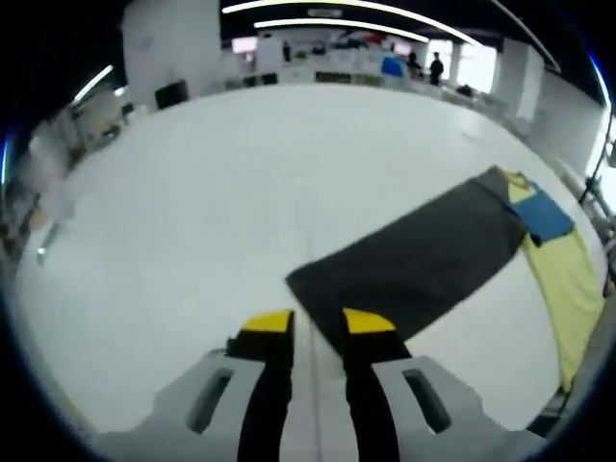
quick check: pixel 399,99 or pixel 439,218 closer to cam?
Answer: Pixel 439,218
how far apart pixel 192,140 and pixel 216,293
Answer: Roughly 36.4 cm
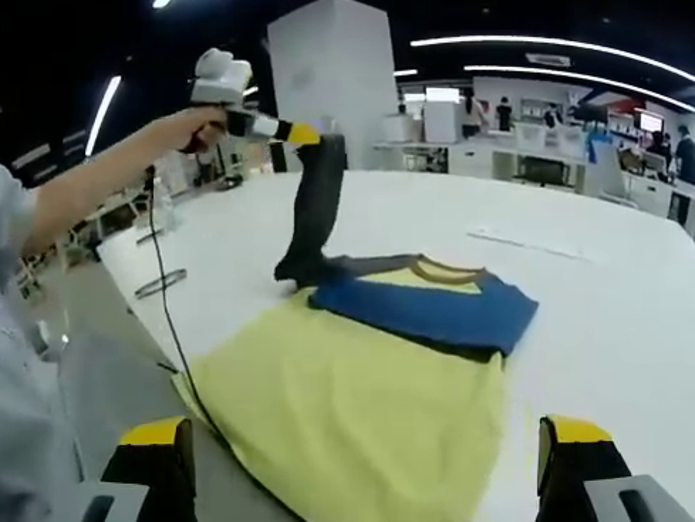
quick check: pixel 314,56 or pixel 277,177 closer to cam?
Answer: Pixel 277,177
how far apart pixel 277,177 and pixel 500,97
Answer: Roughly 614.1 cm
